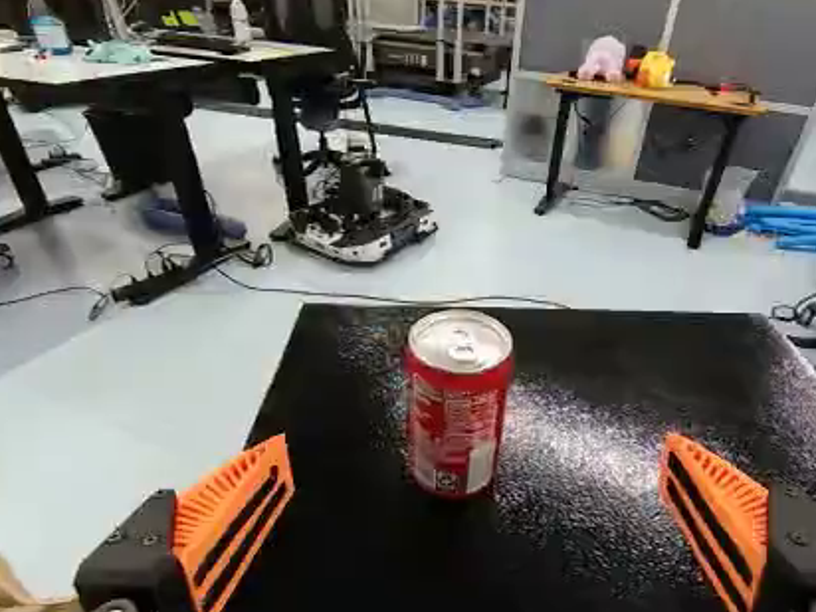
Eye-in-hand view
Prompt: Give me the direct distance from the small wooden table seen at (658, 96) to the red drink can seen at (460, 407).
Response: I'd say 251.6 cm.

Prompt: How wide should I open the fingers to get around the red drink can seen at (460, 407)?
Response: About 5.6 cm across.

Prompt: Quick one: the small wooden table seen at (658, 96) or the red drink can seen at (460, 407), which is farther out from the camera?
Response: The small wooden table sits farther back.

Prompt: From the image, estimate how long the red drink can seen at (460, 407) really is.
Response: 11.8 cm or so.

